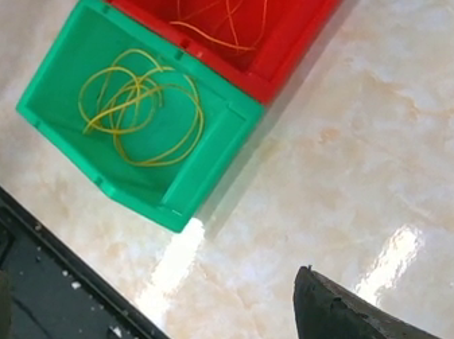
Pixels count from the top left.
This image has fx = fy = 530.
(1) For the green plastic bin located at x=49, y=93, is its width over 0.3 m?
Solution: no
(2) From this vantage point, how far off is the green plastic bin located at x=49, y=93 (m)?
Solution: about 0.469 m
